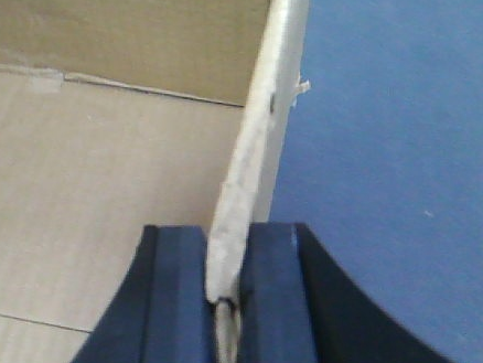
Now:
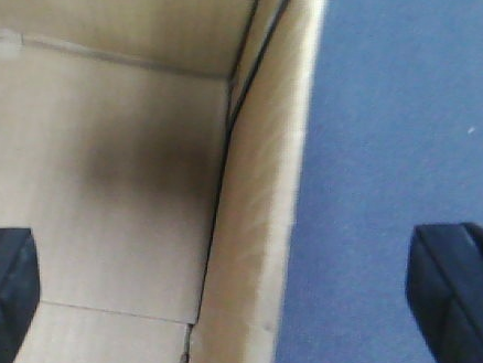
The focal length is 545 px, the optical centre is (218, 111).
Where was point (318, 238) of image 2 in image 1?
[426, 299]
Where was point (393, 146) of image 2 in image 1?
[480, 236]
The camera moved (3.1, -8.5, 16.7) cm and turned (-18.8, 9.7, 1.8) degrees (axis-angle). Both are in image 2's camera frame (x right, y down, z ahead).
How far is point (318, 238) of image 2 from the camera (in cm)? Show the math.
In image 1: (426, 299)
Lens distortion: small
With the camera's turn undone = (426, 299) rotated by (18.8, -9.7, -1.8) degrees = (320, 104)
Parallax in y = 104 - 238 = -134 px
Pixels from centre = 104 - 111 = -7 px
Depth = (focal length · move down - pixels from centre · move ahead) / parallax = (545 · (-8.5) - (-7) · 16.7) / (-134) = (-4632.5 - (-116.9)) / (-134) = -4515.6 / (-134) = 33.7 cm
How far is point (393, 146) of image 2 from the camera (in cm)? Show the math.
In image 1: (480, 236)
Lens distortion: small
With the camera's turn undone = (480, 236) rotated by (18.8, -9.7, -1.8) degrees = (371, 46)
Parallax in y = 46 - 146 = -100 px
Pixels from centre = 46 - 111 = -65 px
Depth = (focal length · move down - pixels from centre · move ahead) / parallax = (545 · (-8.5) - (-65) · 16.7) / (-100) = (-4632.5 - (-1085.5)) / (-100) = -3547 / (-100) = 35.5 cm
